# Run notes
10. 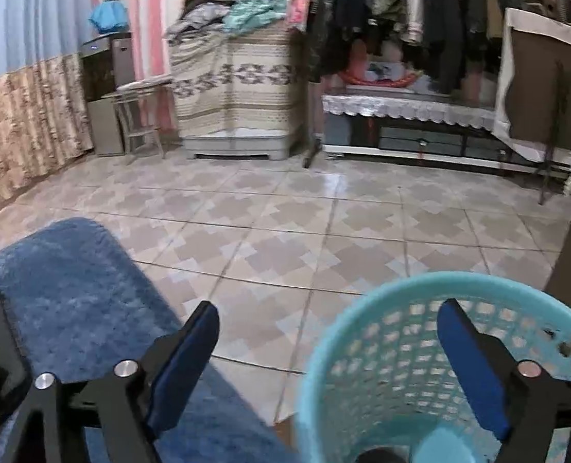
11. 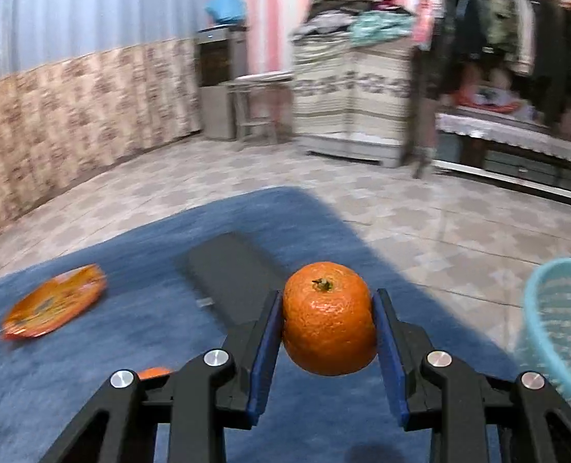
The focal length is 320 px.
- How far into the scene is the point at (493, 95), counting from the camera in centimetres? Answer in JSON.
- {"estimate_cm": 171}
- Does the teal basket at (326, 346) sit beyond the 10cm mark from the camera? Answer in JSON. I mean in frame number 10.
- {"estimate": true}
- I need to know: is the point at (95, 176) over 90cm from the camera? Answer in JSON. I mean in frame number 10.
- {"estimate": true}
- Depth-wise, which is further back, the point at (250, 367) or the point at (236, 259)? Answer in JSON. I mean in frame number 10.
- {"estimate": "point at (236, 259)"}
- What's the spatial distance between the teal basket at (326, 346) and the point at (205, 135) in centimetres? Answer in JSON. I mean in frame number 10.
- {"estimate_cm": 195}
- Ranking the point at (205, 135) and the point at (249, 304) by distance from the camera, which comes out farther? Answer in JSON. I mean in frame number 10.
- {"estimate": "point at (205, 135)"}
